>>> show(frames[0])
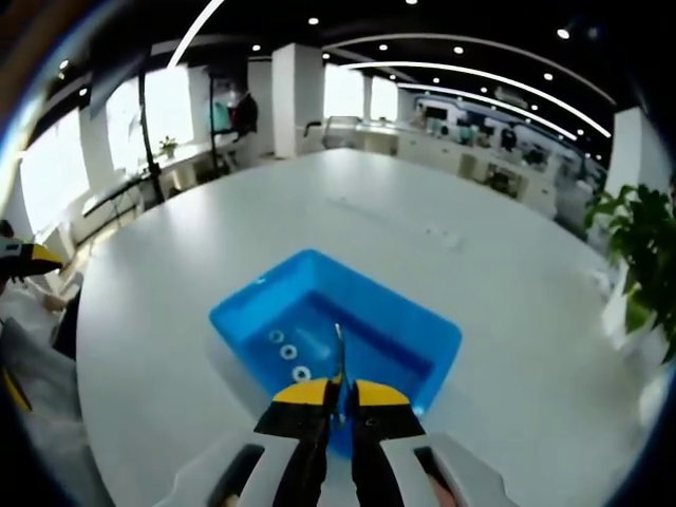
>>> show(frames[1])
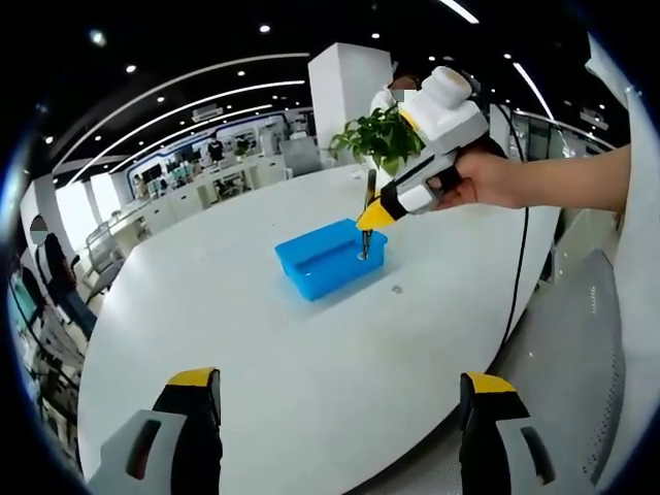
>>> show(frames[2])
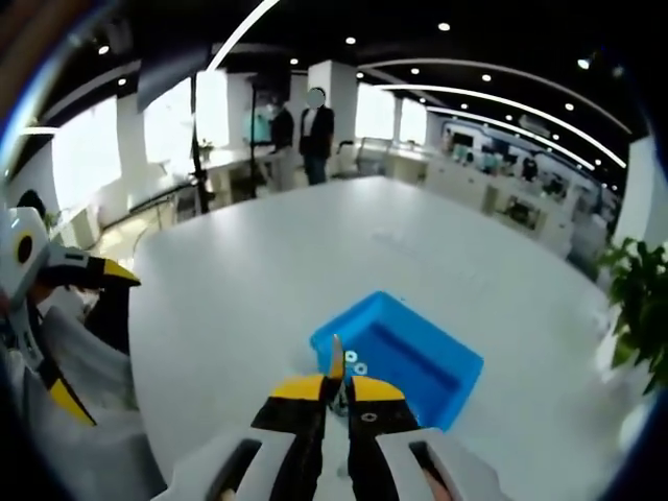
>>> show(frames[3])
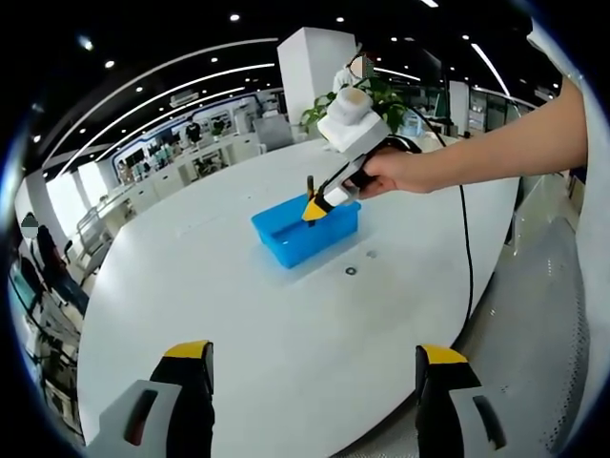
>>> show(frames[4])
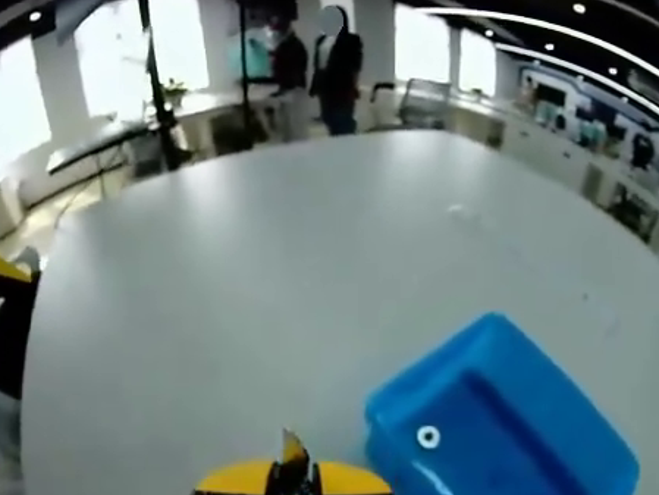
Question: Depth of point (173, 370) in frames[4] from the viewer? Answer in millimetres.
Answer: 199mm

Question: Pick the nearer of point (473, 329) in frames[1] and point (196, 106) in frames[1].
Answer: Point (473, 329) in frames[1]

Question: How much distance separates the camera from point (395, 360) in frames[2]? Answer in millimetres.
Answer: 259mm

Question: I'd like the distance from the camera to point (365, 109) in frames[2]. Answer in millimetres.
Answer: 3734mm

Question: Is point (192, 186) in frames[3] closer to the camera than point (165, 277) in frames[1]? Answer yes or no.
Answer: No

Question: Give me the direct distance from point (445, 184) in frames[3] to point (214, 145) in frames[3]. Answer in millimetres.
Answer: 2777mm

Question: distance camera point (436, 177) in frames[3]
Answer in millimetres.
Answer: 201mm

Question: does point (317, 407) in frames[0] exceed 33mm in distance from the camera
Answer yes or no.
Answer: Yes

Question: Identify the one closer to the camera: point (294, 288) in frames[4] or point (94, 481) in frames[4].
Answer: Point (94, 481) in frames[4]

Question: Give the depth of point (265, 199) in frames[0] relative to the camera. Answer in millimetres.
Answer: 473mm

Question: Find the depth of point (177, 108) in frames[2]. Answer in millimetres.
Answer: 2067mm

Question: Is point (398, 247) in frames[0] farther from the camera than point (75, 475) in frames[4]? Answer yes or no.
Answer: Yes

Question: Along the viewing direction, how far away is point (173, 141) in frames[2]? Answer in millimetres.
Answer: 2245mm

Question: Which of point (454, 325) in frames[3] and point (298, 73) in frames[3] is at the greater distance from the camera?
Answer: Point (298, 73) in frames[3]

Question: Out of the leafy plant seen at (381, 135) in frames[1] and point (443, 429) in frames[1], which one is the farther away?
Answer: The leafy plant seen at (381, 135) in frames[1]

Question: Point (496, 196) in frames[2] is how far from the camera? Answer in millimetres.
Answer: 2237mm

